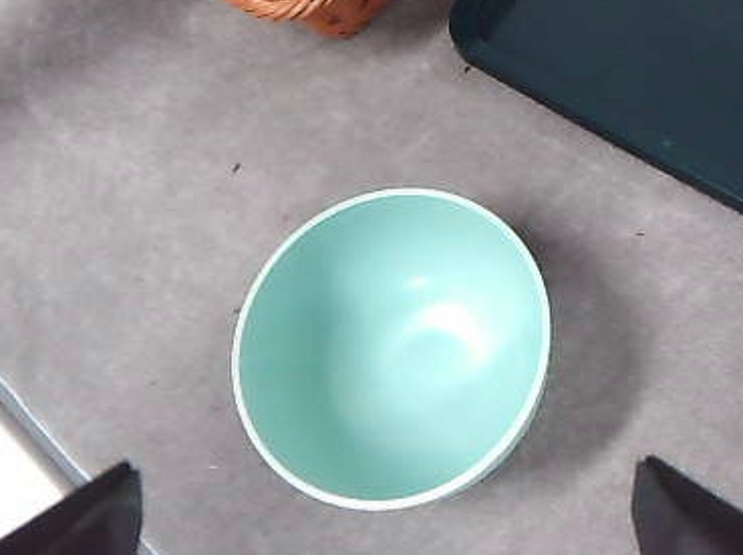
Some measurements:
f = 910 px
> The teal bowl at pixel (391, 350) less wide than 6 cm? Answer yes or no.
No.
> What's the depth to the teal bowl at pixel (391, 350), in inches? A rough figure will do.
About 15 in.
